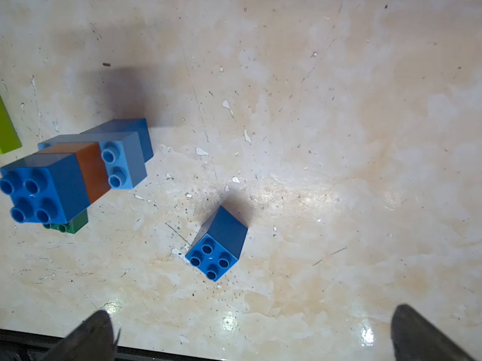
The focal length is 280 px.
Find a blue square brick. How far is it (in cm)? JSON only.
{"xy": [121, 154], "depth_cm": 17.8}
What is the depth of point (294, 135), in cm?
21.2
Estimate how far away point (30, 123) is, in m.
0.25
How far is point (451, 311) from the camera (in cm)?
24.0
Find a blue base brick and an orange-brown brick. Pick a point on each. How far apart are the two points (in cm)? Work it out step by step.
Blue base brick: pixel (214, 255), depth ≈ 21.6 cm
Orange-brown brick: pixel (85, 150), depth ≈ 16.8 cm
Offset in the image plane ≈ 10.1 cm
Depth offset = 21.6 − 16.8 = 4.8 cm
Total distance = √(offset in the image plane² + depth offset²) = √(10.1² + 4.8²) = 11.2 cm
